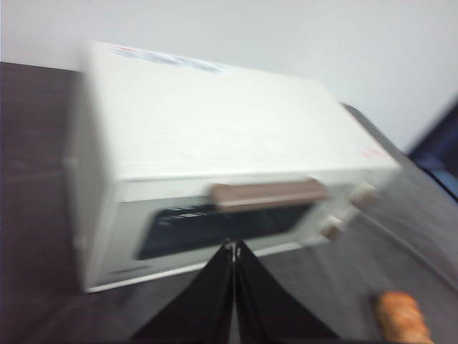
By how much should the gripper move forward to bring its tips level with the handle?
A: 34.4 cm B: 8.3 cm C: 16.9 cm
C: 16.9 cm
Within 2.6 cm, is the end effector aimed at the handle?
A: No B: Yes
A: No
